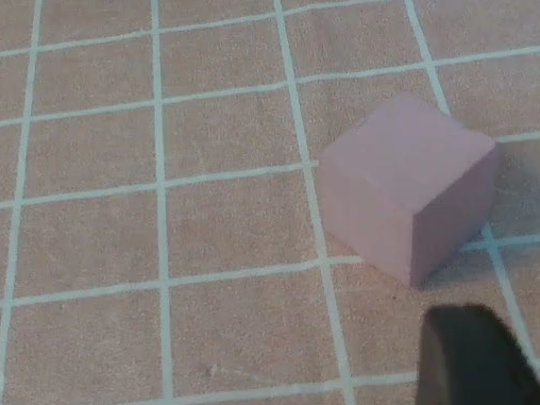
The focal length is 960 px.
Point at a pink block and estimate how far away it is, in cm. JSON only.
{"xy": [407, 167], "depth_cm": 29.2}
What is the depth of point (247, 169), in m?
0.369
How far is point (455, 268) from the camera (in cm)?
31.8
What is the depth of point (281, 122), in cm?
38.3
